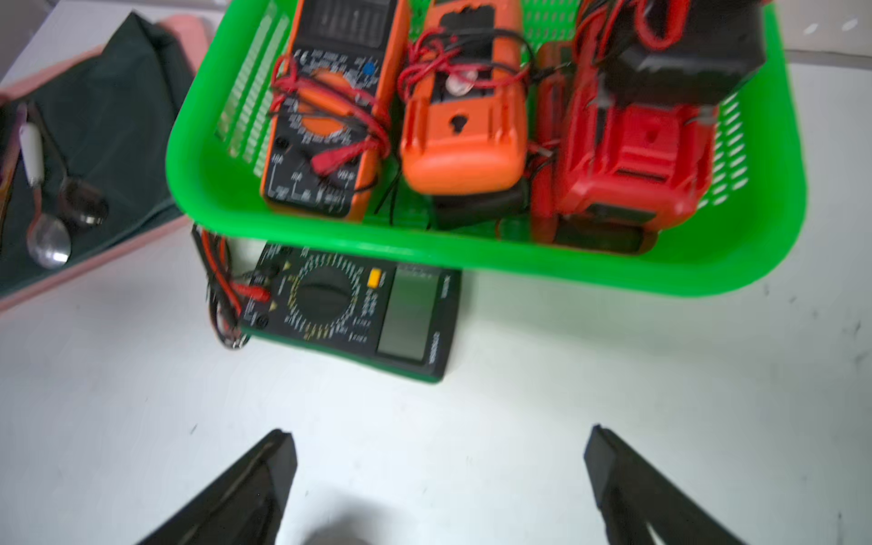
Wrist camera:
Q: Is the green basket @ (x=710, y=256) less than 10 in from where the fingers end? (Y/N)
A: Y
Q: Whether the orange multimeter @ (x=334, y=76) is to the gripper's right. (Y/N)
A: N
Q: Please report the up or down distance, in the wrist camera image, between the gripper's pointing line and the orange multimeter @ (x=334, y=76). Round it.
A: 4 in up
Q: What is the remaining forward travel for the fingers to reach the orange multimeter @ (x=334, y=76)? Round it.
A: 7 in
